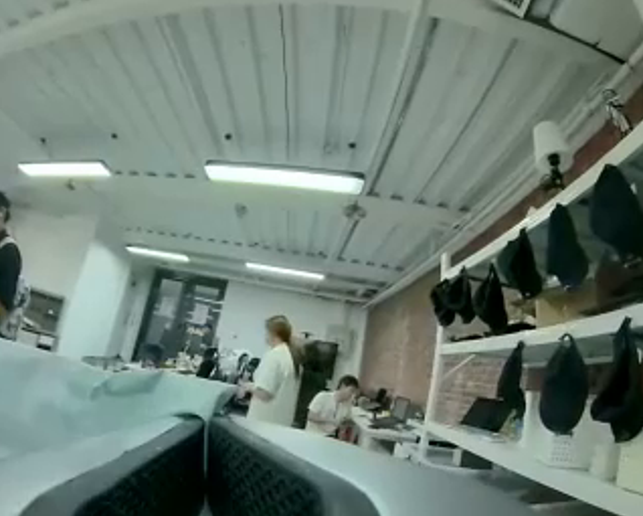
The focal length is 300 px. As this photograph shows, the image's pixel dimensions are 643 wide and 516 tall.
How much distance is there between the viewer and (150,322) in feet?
14.94

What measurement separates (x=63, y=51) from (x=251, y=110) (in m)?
1.45

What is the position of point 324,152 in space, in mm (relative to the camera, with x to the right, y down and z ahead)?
(50, -858, 2530)

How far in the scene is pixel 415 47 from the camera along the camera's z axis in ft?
5.25

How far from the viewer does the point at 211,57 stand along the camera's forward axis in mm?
1656

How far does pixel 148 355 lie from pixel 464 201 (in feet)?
11.80

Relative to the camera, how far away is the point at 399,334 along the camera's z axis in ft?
14.07

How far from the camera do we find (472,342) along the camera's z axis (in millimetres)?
1449

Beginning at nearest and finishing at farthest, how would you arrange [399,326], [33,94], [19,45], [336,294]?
1. [19,45]
2. [33,94]
3. [399,326]
4. [336,294]

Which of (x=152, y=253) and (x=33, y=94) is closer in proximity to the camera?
(x=33, y=94)

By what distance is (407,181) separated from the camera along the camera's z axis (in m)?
2.81

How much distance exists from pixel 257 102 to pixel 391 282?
3624 millimetres

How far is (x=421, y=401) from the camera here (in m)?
3.13

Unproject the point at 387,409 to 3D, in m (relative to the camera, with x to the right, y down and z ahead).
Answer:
(0.900, 1.858, 3.768)

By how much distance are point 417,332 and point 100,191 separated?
167.25 inches

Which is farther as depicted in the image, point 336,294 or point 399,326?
point 336,294

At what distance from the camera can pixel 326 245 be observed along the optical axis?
4469 millimetres

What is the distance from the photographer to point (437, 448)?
1.57 meters

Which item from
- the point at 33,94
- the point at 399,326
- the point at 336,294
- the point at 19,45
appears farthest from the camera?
the point at 336,294

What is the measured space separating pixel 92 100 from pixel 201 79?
1.02 meters

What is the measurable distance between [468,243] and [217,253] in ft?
11.34

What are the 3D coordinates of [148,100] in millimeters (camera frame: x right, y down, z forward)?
(-1237, -1253, 1947)

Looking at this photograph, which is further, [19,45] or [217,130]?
[217,130]
